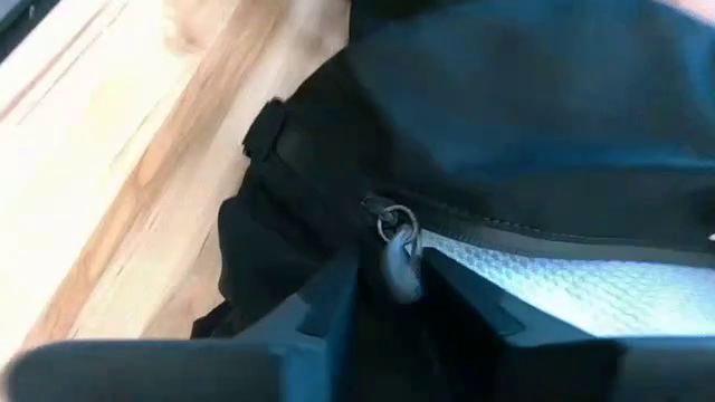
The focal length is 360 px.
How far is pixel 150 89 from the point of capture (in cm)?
20.4

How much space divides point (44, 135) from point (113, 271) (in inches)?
3.39

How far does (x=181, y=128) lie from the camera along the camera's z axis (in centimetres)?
19.7

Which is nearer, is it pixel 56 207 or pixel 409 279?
pixel 409 279

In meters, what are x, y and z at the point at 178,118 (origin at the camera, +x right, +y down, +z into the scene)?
(-0.099, -0.046, 0.199)

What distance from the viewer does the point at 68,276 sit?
16.3 cm

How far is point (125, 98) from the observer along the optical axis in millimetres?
200

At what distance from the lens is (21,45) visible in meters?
0.205

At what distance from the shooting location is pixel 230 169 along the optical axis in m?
0.192

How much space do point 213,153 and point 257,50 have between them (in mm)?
75

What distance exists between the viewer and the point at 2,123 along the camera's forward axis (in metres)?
0.186

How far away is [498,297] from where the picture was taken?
0.072 metres

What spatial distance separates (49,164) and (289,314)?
188 mm

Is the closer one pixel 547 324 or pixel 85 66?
pixel 547 324

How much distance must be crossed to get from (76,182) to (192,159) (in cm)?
5.6

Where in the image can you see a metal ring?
(393,221)

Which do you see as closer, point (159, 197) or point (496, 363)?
point (496, 363)

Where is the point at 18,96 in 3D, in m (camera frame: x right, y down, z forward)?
(-0.182, -0.057, 0.193)
